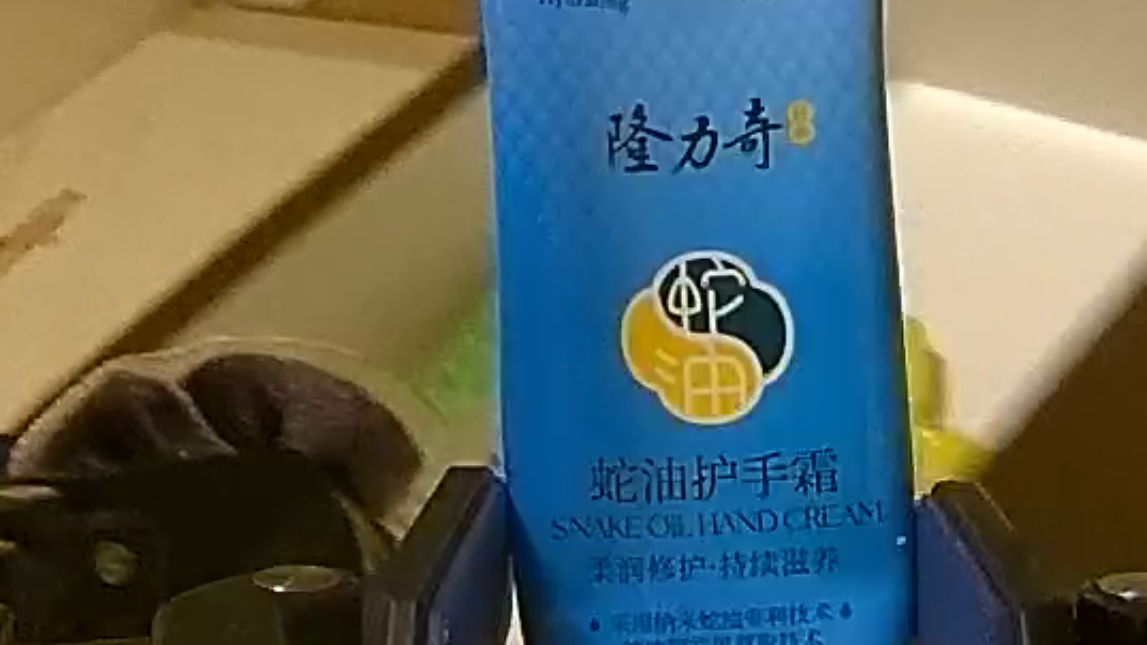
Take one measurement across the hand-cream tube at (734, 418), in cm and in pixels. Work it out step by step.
Physical size ≈ 3.4 cm
Edge pixels: (502, 430), (903, 411)
Apparent size = sqrt((903 - 502)^2 + (430 - 411)^2) = 401 px
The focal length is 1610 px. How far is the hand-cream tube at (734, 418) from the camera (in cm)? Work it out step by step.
Depth = focal length * physical size / apparent size = 1610 * 3.4 / 401 = 13.7 cm
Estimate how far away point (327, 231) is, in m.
0.45
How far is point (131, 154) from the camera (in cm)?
150.2
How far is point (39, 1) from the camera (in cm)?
163.3
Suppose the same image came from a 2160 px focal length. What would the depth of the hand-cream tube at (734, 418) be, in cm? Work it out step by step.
Depth = focal length * physical size / apparent size = 2160 * 3.4 / 401 = 18.3 cm
